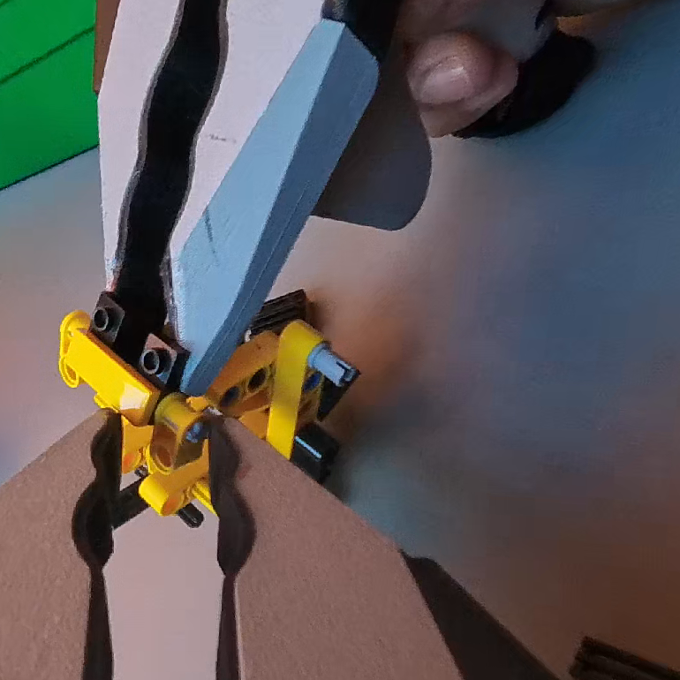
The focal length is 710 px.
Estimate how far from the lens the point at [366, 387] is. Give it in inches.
Approximately 8.0 in.
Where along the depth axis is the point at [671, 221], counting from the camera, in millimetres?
199 mm, roughly.
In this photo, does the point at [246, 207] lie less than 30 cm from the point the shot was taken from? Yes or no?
Yes
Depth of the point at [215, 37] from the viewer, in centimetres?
Its depth is about 15.8 cm.
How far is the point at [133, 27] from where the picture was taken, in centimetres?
About 16.0 cm from the camera.
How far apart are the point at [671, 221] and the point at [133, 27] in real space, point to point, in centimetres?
Approximately 13.1 cm.
